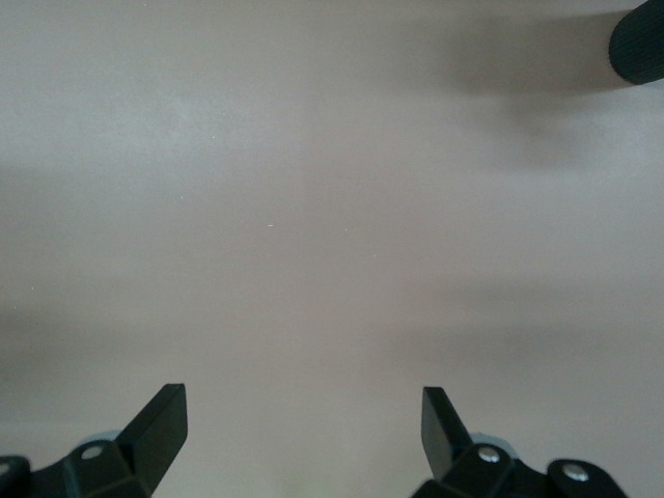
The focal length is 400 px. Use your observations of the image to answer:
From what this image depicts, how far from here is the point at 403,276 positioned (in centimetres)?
57.9

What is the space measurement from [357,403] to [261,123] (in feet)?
1.416

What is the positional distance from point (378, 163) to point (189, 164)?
263 mm

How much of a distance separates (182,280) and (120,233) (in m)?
0.110

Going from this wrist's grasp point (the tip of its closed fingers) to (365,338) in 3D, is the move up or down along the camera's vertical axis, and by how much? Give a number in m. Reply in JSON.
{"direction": "down", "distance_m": 0.071}

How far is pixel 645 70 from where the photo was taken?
48.4 cm

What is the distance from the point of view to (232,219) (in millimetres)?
570

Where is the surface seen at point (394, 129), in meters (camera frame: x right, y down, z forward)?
(0.082, -0.166, 0.547)

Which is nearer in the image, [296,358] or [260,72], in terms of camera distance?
[260,72]

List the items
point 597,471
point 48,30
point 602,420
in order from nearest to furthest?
point 597,471 → point 48,30 → point 602,420

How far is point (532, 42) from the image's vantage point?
527 millimetres

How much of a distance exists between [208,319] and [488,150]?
466 millimetres

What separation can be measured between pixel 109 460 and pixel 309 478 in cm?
61.0

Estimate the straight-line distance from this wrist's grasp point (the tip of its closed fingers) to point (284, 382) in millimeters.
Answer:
469

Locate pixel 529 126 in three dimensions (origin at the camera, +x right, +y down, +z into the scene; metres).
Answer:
(0.266, -0.170, 0.543)

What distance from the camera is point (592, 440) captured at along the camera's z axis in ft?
2.012

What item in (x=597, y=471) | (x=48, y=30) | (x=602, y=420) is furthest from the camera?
(x=602, y=420)

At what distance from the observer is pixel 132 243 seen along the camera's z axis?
1.894 feet

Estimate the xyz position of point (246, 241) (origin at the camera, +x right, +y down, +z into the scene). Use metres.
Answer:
(-0.126, -0.013, 0.574)

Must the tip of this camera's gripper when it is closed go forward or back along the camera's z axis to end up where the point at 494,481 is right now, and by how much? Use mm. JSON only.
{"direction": "back", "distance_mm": 69}

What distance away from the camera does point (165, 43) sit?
53.4 cm

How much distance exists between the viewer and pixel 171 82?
1.777 feet

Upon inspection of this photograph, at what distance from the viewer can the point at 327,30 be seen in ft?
1.735

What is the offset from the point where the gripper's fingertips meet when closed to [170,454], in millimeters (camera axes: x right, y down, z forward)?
(-44, 9, -30)

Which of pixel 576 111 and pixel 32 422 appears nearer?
pixel 576 111

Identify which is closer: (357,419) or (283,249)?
(283,249)

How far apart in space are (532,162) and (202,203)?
1.520 feet
